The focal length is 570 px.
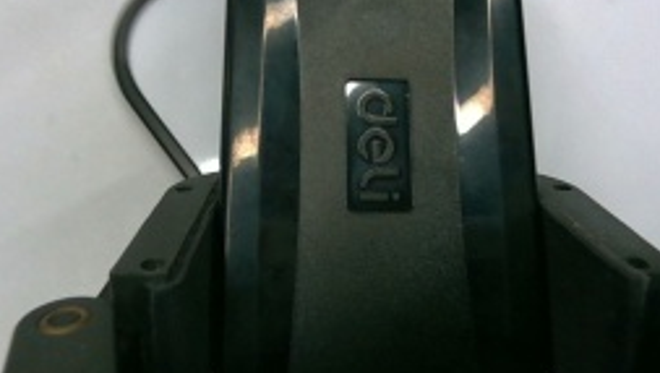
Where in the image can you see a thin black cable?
(126,84)

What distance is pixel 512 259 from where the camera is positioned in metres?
0.082

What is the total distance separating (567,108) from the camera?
0.125 m

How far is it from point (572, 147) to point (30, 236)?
117mm

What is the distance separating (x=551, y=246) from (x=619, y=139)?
5.6 centimetres

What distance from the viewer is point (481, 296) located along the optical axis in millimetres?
81

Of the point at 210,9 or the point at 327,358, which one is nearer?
the point at 327,358

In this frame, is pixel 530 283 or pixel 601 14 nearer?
pixel 530 283

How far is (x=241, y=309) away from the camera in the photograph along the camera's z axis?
7.8cm

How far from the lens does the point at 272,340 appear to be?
0.254ft

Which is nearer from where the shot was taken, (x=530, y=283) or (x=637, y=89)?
(x=530, y=283)

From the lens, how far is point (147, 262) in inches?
2.71

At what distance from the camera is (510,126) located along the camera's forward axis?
0.276 feet

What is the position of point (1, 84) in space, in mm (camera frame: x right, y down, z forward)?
(-74, -23, 124)

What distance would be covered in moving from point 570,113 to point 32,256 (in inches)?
4.69

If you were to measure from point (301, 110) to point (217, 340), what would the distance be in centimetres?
3.5

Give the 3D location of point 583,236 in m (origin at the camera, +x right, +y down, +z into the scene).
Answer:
(0.033, 0.006, 0.075)

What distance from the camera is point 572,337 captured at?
7.7 cm
